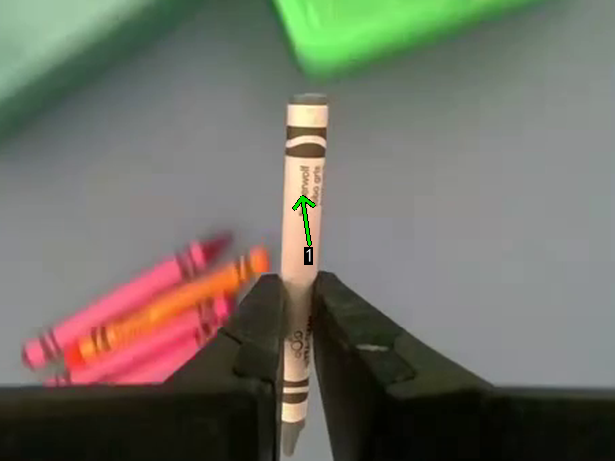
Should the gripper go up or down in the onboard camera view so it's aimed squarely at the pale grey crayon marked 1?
Up.

